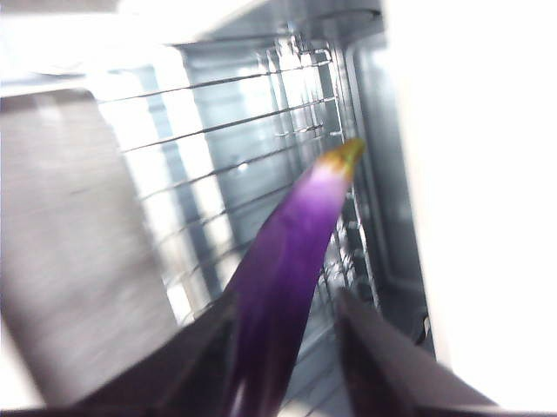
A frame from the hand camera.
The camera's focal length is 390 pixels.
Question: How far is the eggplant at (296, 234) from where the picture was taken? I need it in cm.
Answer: Roughly 14.6 centimeters

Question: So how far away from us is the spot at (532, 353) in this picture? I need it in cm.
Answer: Roughly 17.5 centimeters

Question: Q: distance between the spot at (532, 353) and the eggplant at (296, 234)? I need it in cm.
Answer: Roughly 12.3 centimeters

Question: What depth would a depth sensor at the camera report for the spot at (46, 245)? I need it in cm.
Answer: Roughly 22.6 centimeters

